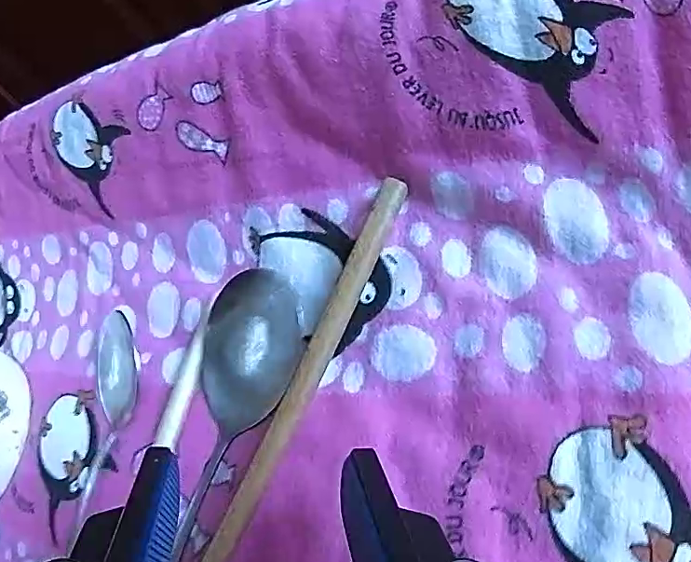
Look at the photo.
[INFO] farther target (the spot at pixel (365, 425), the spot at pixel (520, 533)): the spot at pixel (365, 425)
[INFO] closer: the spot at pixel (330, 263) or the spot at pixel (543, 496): the spot at pixel (543, 496)
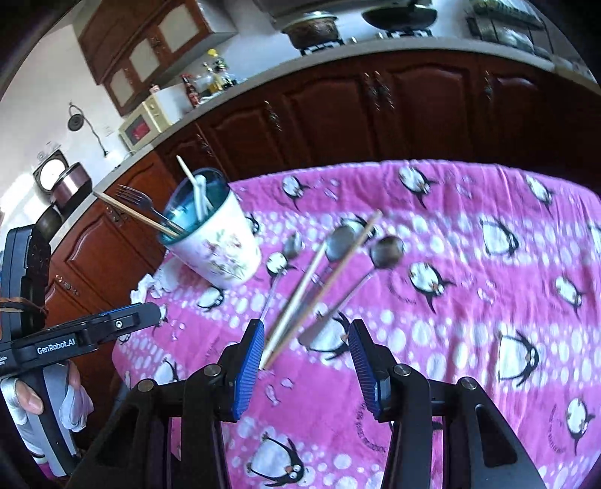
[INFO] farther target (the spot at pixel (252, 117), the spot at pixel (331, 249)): the spot at pixel (252, 117)
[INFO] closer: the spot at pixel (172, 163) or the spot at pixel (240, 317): the spot at pixel (240, 317)
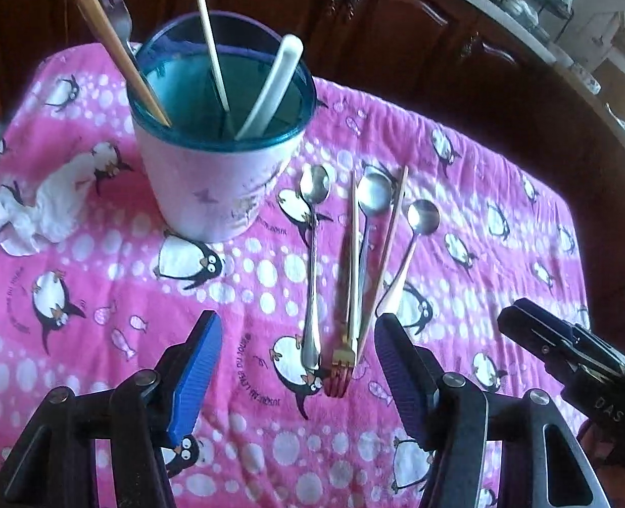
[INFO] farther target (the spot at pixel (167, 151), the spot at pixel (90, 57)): the spot at pixel (90, 57)
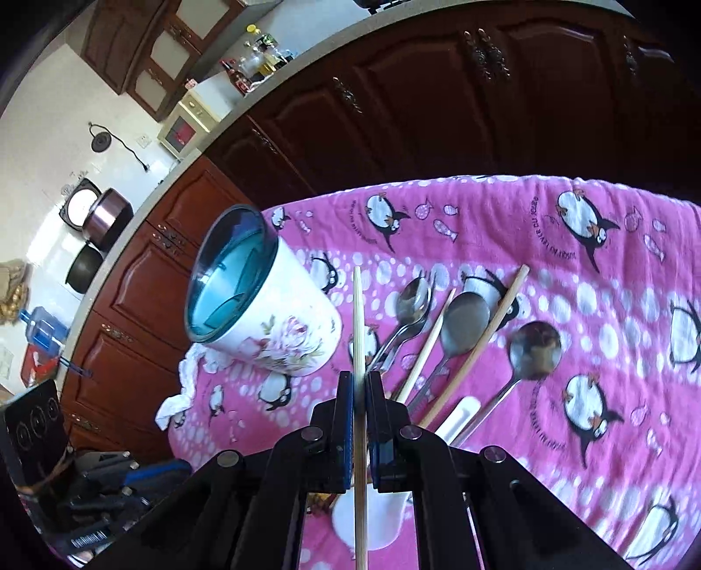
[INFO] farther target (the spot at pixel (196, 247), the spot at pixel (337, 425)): the spot at pixel (196, 247)
